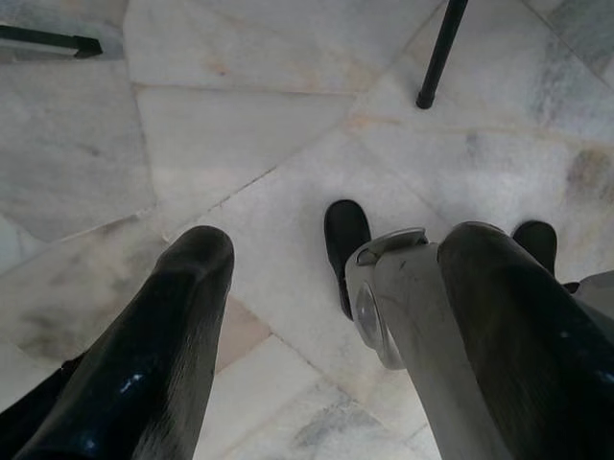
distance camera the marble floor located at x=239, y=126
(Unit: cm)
around 58.9cm
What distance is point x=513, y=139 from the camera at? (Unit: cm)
around 59.3cm
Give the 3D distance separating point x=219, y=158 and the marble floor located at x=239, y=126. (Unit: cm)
around 5.8cm
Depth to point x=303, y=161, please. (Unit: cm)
around 59.6cm
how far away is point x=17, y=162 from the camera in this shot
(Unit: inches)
around 23.2in
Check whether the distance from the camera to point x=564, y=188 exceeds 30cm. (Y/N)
Y
